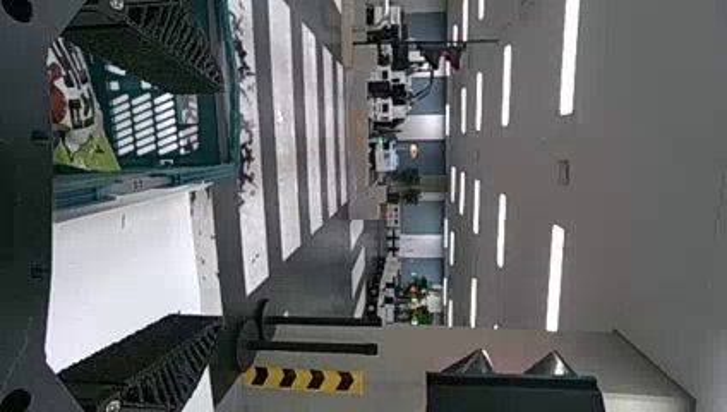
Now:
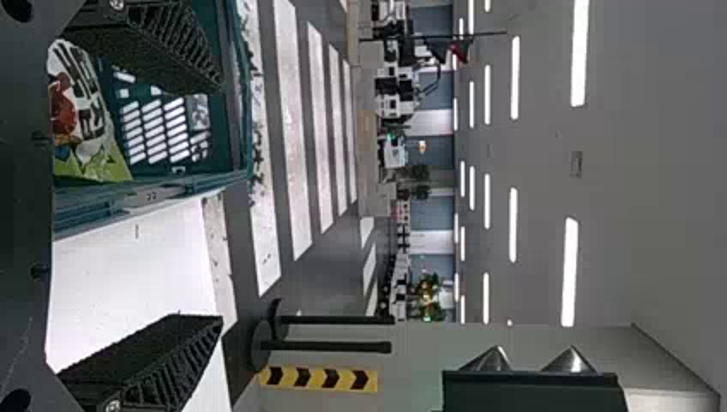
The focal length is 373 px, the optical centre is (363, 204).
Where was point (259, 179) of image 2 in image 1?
[249, 178]
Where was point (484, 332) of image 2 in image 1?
[467, 335]
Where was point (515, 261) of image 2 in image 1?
[502, 267]
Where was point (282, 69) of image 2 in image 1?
[275, 69]
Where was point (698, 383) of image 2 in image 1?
[675, 389]
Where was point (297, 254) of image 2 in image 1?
[286, 255]
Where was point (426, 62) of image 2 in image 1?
[419, 67]
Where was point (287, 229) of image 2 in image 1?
[276, 229]
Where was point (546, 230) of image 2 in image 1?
[533, 237]
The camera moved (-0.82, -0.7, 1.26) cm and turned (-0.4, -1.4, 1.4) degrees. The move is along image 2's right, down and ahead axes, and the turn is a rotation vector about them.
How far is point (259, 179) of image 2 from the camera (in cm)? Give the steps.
Match in image 1: (249, 178)
Lens distortion: small
Without the rotation = (249, 178) rotated by (0.4, 1.4, -1.4) degrees = (258, 178)
Parallax in x = 258 - 259 = -1 px, too small to triangulate
Depth ~ 256.6 cm
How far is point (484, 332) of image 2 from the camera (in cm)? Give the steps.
Match in image 1: (467, 335)
Lens distortion: small
Without the rotation = (467, 335) rotated by (0.4, 1.4, -1.4) degrees = (480, 330)
Parallax in x = 480 - 484 = -4 px, too small to triangulate
Depth ~ 285.4 cm
